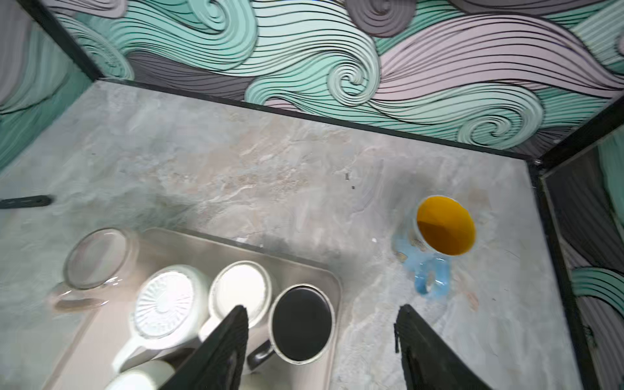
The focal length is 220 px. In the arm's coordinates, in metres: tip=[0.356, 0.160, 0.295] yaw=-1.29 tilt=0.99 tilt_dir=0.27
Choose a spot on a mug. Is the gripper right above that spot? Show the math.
Mug: at (302, 317)
Going straight down, the gripper lands at: (316, 323)
Offset right in the picture ≈ -0.017 m
Offset up in the picture ≈ 0.006 m
Picture right, in the arm's axes = (cos(yaw), sin(yaw)) = (cos(-1.29), sin(-1.29)) = (0.277, -0.961)
Picture up, in the arm's axes = (-sin(yaw), cos(yaw)) = (0.961, 0.277)
Move = offset right · picture right + offset up · picture up = -0.017 · (0.277, -0.961) + 0.006 · (0.961, 0.277) = (0.001, 0.018) m
Target = tip + move = (0.356, 0.160) + (0.001, 0.018) = (0.357, 0.178) m
Distance to move = √(0.001² + 0.018²) = 0.018 m
Lined up (within 0.02 m)? 0.018 < 0.02, so yes
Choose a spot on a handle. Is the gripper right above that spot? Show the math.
Handle: at (263, 352)
Going straight down, the gripper lands at: (316, 323)
Offset right in the picture ≈ -0.062 m
Offset up in the picture ≈ -0.027 m
Picture right, in the arm's axes = (cos(yaw), sin(yaw)) = (cos(-1.29), sin(-1.29)) = (0.277, -0.961)
Picture up, in the arm's axes = (-sin(yaw), cos(yaw)) = (0.961, 0.277)
Move = offset right · picture right + offset up · picture up = -0.062 · (0.277, -0.961) + (-0.027) · (0.961, 0.277) = (-0.043, 0.052) m
Target = tip + move = (0.356, 0.160) + (-0.043, 0.052) = (0.313, 0.212) m
Distance to move = √((-0.043)² + 0.052²) = 0.067 m
Lined up (within 0.02 m)? 0.067 ≥ 0.02, so no
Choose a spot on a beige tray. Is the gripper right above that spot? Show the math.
Beige tray: at (83, 370)
Going straight down, the gripper lands at: (316, 323)
Offset right in the picture ≈ -0.333 m
Offset up in the picture ≈ -0.050 m
Picture right, in the arm's axes = (cos(yaw), sin(yaw)) = (cos(-1.29), sin(-1.29)) = (0.277, -0.961)
Picture up, in the arm's axes = (-sin(yaw), cos(yaw)) = (0.961, 0.277)
Move = offset right · picture right + offset up · picture up = -0.333 · (0.277, -0.961) + (-0.050) · (0.961, 0.277) = (-0.140, 0.306) m
Target = tip + move = (0.356, 0.160) + (-0.140, 0.306) = (0.216, 0.466) m
Distance to move = √((-0.140)² + 0.306²) = 0.337 m
Lined up (within 0.02 m)? 0.337 ≥ 0.02, so no
